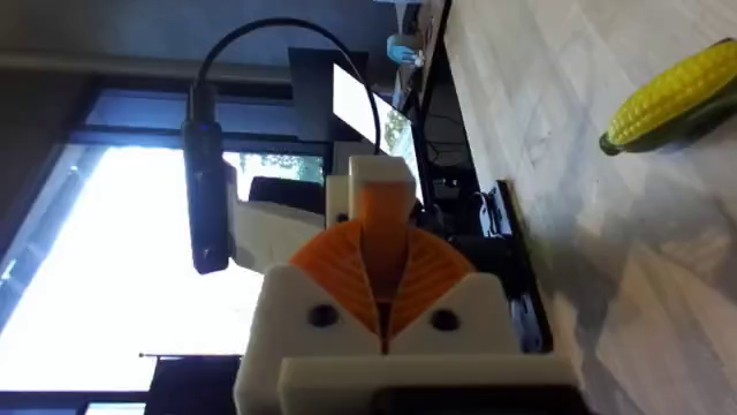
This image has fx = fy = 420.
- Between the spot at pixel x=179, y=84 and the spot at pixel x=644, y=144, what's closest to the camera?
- The spot at pixel x=644, y=144
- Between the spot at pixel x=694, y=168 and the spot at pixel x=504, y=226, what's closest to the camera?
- The spot at pixel x=694, y=168
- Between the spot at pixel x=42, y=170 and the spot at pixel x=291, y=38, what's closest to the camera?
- The spot at pixel x=42, y=170
